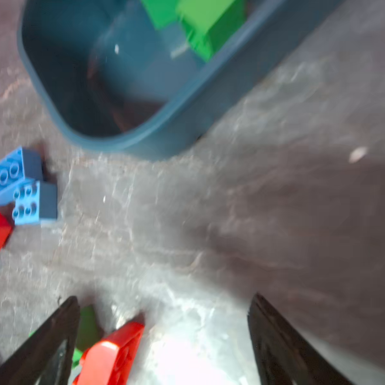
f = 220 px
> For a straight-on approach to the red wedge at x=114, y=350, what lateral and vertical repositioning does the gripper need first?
The lateral and vertical move bringing the gripper in line with the red wedge at x=114, y=350 is 2.6cm left and 4.8cm down.
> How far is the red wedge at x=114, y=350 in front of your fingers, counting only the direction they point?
The axial distance from the jaws to the red wedge at x=114, y=350 is 1.1cm.
